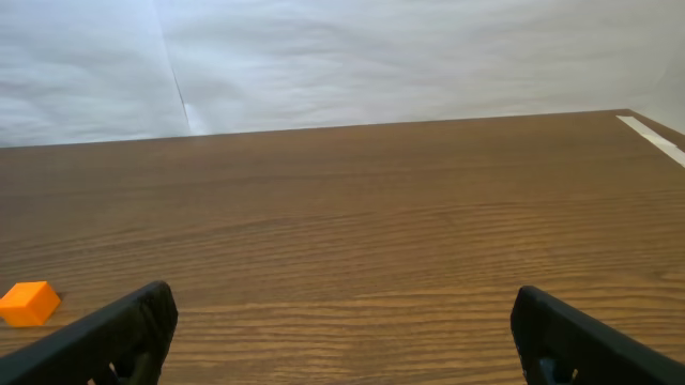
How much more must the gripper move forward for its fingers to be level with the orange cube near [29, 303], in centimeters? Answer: 13.5
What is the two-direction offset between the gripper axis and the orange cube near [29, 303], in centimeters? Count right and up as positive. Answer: [-26.2, -14.2]
